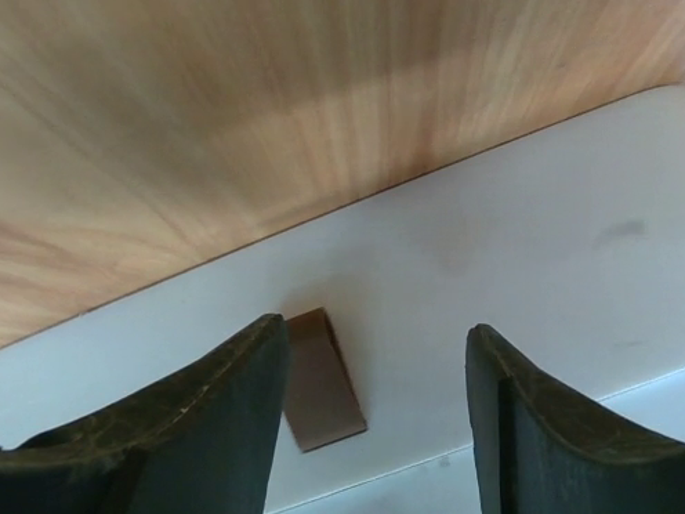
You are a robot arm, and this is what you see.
Guess how far the surface at (363, 362) is from the lens.
a. 25.8 centimeters
b. 16.6 centimeters
b

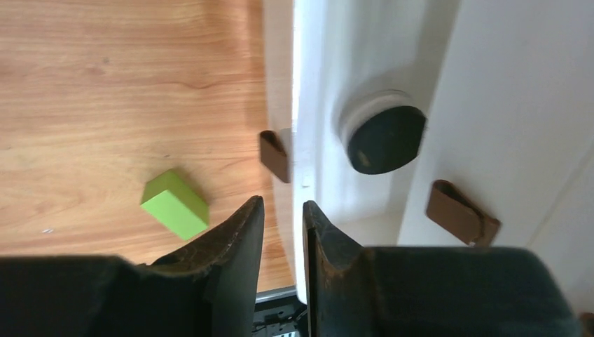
Guess how far the surface at (453, 232) is from the lens.
a. 10.6 centimeters
b. 15.6 centimeters
b

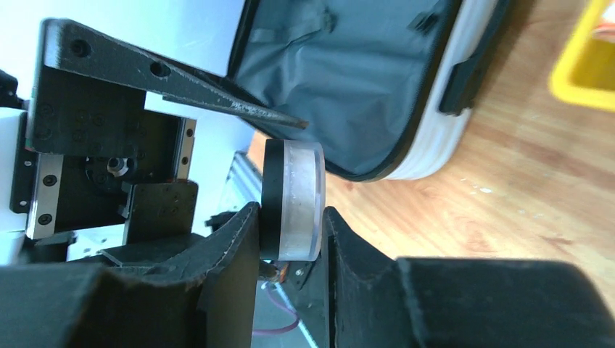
Guess how far the surface at (397, 124) is from the lens.
a. 38.0 centimeters
b. 17.8 centimeters
a

